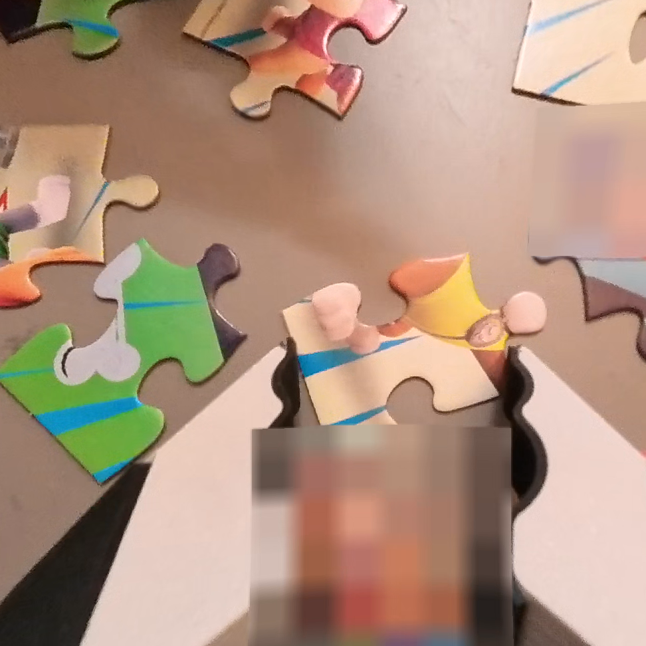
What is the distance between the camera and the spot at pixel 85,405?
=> roughly 0.163 meters
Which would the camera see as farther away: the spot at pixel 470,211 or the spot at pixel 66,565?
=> the spot at pixel 470,211
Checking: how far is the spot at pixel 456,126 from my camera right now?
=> roughly 0.170 meters
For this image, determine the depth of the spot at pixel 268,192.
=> roughly 0.174 meters
